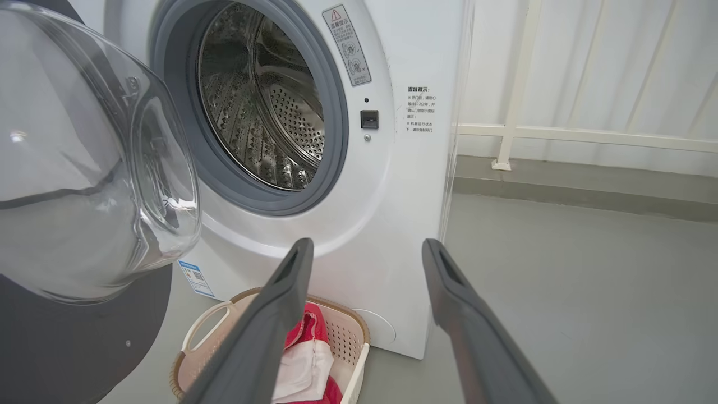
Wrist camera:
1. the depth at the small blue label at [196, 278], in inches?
26.6 inches.
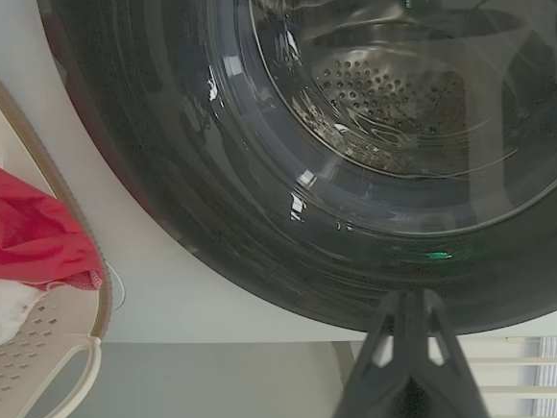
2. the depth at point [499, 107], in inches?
14.2 inches.
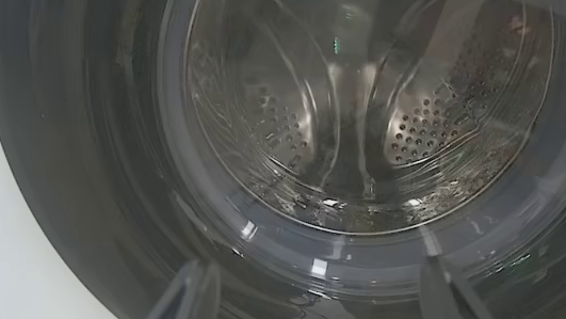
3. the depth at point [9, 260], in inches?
16.5 inches.
